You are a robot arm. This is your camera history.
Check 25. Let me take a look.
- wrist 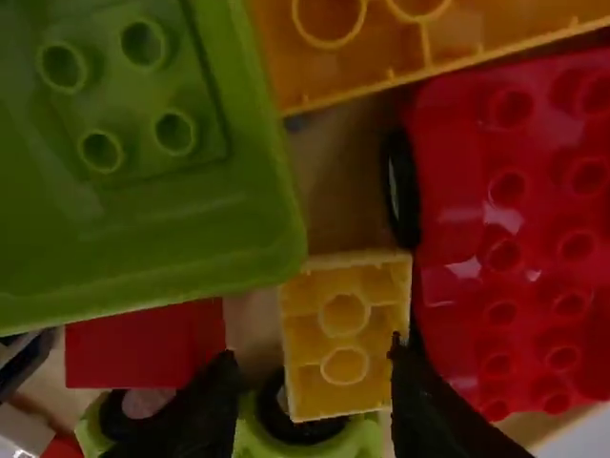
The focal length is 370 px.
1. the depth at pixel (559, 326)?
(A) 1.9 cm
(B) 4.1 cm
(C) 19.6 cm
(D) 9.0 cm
(D) 9.0 cm
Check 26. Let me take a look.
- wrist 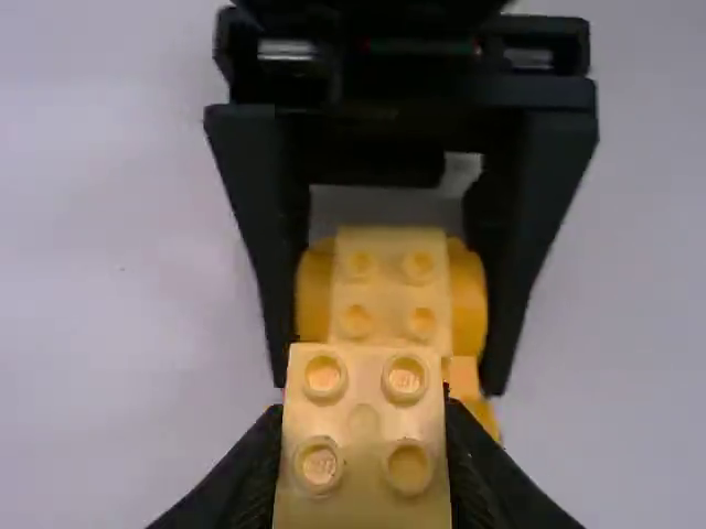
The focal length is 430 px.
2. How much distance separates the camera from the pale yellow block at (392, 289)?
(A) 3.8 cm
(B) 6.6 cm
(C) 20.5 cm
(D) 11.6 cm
(D) 11.6 cm
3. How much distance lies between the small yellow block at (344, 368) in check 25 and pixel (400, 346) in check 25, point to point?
1.6 cm
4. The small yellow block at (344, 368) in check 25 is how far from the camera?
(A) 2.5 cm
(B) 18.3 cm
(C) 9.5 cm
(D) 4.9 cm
(C) 9.5 cm
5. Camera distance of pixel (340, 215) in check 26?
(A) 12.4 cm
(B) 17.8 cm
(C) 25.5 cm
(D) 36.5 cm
(B) 17.8 cm
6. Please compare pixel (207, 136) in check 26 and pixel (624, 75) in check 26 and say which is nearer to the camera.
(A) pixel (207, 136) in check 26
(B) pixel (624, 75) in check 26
(A) pixel (207, 136) in check 26
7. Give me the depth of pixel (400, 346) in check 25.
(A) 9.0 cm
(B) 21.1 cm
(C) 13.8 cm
(A) 9.0 cm
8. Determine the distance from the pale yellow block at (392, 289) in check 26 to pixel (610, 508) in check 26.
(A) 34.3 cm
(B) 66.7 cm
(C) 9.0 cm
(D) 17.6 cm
(C) 9.0 cm
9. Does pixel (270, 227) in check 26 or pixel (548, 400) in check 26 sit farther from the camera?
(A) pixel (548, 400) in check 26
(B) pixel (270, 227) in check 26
(A) pixel (548, 400) in check 26
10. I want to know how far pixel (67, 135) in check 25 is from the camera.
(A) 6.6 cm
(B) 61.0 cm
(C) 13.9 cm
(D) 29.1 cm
(A) 6.6 cm
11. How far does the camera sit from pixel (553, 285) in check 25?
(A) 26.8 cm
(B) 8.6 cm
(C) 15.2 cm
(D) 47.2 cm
(B) 8.6 cm
